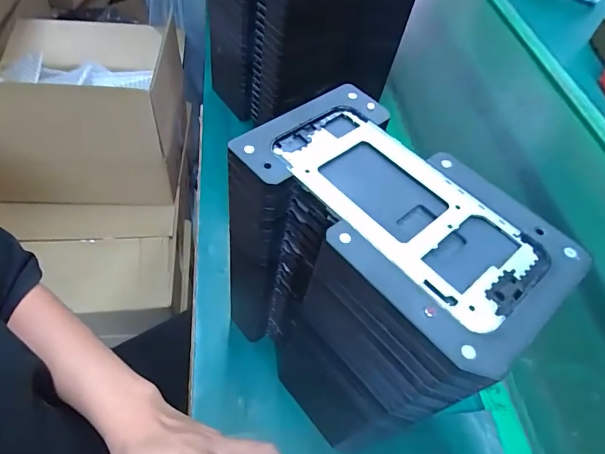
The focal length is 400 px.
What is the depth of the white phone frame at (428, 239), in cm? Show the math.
Edges: (290, 136), (503, 323)
Real span ≈ 16.6 cm
Span in pixels = √((503 − 290)² + (323 − 136)²) = 283 px
Distance = focal length × real span ÷ span in pixels = 400 × 16.6 ÷ 283 = 23.5 cm
